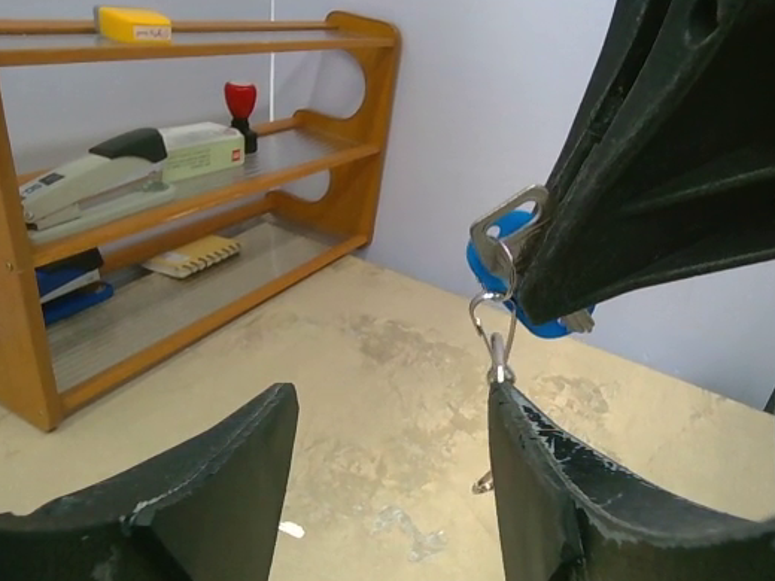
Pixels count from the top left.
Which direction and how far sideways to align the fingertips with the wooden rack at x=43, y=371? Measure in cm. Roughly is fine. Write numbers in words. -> left by twenty-eight centimetres
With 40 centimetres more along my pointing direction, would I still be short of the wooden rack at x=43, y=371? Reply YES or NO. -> NO
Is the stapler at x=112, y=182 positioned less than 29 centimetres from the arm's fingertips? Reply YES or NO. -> NO
